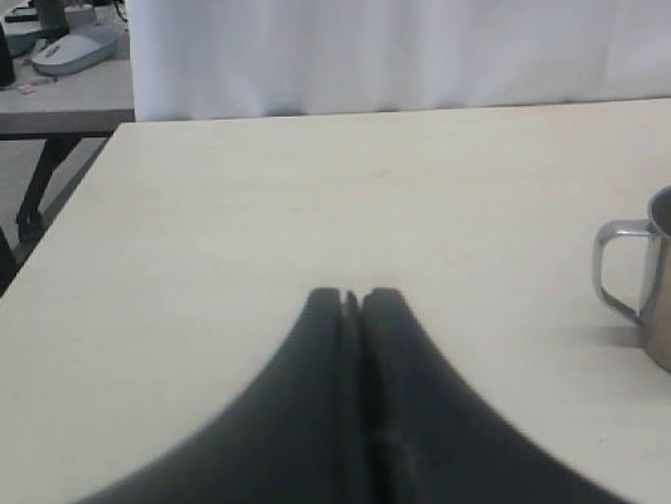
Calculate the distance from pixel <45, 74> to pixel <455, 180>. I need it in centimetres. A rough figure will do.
57 centimetres
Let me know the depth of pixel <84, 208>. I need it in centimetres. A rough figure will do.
58 centimetres
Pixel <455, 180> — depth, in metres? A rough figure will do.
0.57 metres
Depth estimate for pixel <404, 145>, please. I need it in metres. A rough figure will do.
0.63 metres
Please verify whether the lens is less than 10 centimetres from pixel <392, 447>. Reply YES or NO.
YES
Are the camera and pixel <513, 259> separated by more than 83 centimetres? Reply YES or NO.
NO
